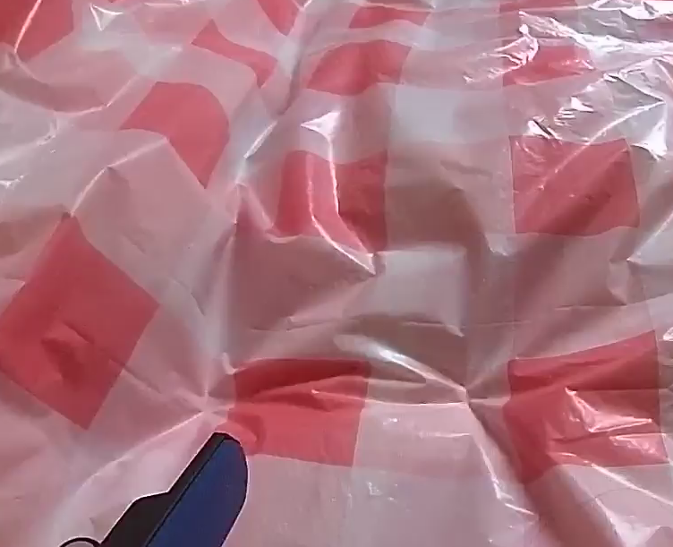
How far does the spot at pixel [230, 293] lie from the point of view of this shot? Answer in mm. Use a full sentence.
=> The range from the camera to the spot at pixel [230, 293] is 244 mm.
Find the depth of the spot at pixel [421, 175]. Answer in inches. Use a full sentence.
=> From the lens, the spot at pixel [421, 175] is about 10.0 in away.
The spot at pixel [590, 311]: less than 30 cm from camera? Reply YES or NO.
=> YES
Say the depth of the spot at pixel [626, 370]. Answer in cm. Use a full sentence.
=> From where the picture was taken, the spot at pixel [626, 370] is about 16.4 cm away.
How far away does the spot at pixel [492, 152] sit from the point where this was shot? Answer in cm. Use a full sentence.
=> The range from the camera to the spot at pixel [492, 152] is 24.9 cm.
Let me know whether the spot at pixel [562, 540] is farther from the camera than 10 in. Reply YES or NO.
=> NO
